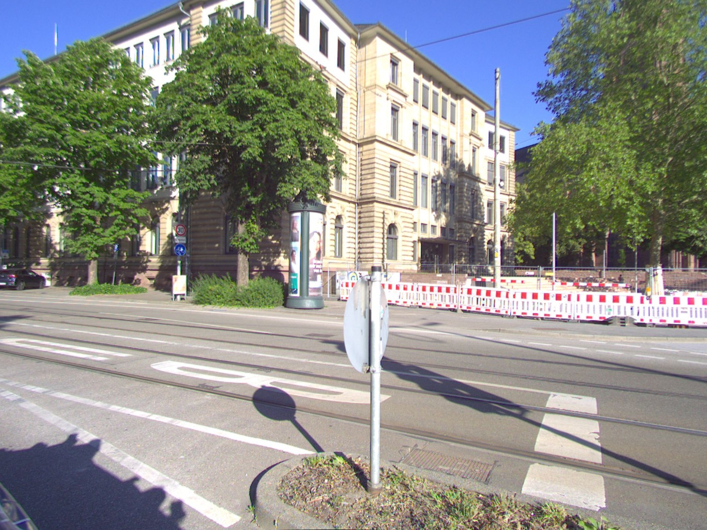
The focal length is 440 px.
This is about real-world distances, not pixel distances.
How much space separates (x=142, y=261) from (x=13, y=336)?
23.7 meters

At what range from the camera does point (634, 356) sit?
28.1 ft

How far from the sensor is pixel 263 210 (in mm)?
19120

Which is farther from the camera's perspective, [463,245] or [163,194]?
[463,245]

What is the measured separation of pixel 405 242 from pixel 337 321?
21.6 m

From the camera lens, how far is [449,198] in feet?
141

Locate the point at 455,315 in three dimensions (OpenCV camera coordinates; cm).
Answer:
(408, 196, 1788)

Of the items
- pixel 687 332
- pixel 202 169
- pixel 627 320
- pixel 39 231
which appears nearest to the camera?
pixel 687 332

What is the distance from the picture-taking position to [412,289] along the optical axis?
66.7 ft

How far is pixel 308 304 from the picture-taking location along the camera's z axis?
1810cm

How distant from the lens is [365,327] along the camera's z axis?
514 inches

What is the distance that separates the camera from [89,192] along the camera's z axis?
78.2 ft

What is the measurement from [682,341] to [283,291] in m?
14.2

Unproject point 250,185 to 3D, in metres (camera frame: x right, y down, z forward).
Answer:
(-4.69, -3.51, 19.86)

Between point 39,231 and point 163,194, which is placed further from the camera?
point 39,231

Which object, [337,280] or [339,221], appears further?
[339,221]

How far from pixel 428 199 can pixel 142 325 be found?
31.8 m

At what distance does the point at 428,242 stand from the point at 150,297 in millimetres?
24085

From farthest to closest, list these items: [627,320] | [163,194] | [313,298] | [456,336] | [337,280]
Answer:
[163,194], [337,280], [313,298], [627,320], [456,336]

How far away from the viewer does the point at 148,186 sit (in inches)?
1261

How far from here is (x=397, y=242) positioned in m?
35.7

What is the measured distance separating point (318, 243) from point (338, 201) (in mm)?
13715

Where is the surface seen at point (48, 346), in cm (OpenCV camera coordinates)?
(-597, 156, 838)
